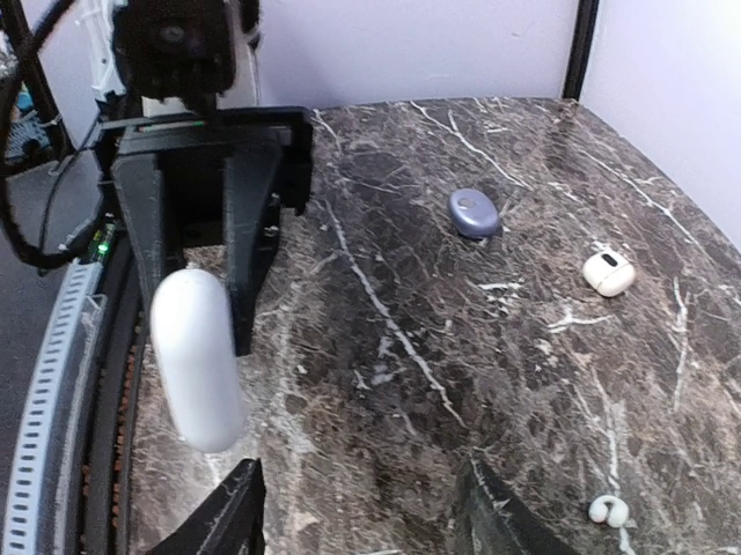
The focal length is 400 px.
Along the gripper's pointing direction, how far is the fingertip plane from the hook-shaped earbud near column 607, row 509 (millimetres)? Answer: Approx. 51 millimetres
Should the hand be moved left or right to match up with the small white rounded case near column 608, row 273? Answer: Right
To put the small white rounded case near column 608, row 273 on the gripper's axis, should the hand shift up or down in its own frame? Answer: Down
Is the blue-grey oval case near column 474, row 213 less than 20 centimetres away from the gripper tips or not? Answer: No
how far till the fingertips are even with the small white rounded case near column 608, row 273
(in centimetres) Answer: Approx. 23 centimetres
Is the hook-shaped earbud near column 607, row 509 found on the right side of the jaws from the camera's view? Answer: Yes
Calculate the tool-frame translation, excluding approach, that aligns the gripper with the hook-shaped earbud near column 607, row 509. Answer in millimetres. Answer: Right by 164 millimetres, down by 136 millimetres
